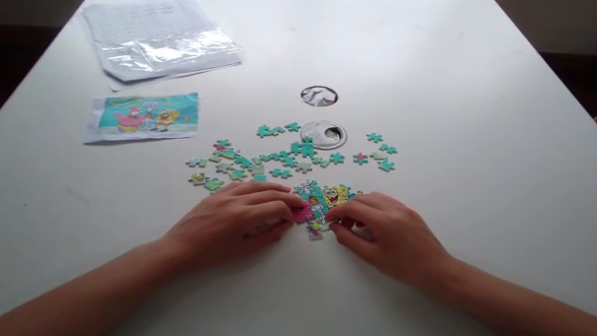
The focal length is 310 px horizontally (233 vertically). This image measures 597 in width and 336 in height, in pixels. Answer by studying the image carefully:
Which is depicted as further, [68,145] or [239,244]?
[68,145]

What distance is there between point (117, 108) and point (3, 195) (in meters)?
0.196

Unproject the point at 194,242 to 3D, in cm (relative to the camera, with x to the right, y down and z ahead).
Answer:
(-9.6, 9.1, 29.2)

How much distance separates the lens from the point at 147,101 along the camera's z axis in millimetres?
465

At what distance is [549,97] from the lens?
0.526 metres

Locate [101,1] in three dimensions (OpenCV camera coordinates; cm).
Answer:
(-39.4, -44.3, 60.3)

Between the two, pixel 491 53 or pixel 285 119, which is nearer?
pixel 285 119

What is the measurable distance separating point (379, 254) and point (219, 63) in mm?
463

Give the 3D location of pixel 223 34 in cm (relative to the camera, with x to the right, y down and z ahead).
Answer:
(-13.9, -32.7, 55.7)

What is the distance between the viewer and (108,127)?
17.16 inches

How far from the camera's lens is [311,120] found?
1.498ft

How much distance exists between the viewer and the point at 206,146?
42.7 cm

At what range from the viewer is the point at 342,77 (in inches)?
20.25

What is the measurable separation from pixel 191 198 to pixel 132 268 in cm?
12.0

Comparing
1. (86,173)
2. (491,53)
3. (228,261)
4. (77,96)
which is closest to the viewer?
(228,261)

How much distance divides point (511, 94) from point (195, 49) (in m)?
0.564

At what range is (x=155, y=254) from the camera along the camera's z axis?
287 mm

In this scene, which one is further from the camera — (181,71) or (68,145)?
(181,71)

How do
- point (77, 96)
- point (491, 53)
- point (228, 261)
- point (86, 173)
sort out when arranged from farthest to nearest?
point (491, 53) → point (77, 96) → point (86, 173) → point (228, 261)

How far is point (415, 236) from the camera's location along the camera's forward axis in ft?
0.945

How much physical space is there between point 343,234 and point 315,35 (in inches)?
20.05

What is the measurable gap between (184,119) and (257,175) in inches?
6.49

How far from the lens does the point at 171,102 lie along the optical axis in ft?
1.532
